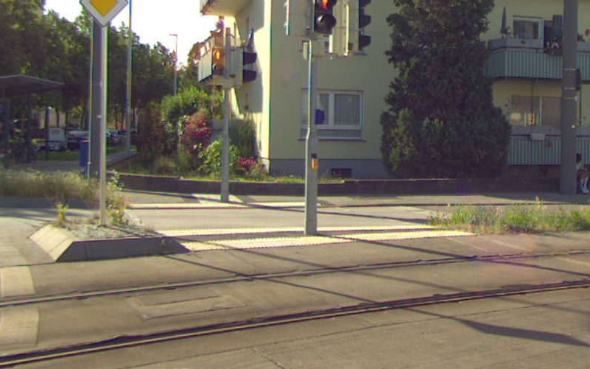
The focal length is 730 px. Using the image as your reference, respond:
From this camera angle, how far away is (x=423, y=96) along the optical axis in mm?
19378

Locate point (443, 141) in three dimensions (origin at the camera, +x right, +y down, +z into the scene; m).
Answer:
(3.94, -1.08, 18.79)

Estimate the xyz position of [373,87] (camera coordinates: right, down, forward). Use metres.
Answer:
(2.61, -3.08, 23.73)

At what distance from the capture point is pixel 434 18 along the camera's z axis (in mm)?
19344

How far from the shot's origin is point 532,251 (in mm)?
8094

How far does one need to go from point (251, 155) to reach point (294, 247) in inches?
643

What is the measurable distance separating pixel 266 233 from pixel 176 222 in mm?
1798

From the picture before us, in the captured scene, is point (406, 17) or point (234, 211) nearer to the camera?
point (234, 211)

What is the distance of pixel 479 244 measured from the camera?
857cm

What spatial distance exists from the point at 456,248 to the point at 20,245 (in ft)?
15.6

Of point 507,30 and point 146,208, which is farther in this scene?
point 507,30

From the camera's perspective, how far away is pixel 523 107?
25.4 meters

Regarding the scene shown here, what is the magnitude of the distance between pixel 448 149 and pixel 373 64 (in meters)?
5.35

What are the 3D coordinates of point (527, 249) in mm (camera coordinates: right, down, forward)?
(2717, 730, 8292)

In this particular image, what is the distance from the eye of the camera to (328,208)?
1281cm

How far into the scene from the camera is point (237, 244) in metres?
8.36

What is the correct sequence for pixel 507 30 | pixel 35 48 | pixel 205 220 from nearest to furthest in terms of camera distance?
pixel 205 220, pixel 507 30, pixel 35 48

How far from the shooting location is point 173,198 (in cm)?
1454

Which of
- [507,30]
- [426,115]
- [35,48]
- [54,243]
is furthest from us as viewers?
[35,48]

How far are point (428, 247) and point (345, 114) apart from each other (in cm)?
1575

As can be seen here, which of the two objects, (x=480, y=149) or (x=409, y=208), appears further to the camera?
(x=480, y=149)

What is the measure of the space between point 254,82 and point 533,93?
9.98 metres

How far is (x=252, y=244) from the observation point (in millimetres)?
8436
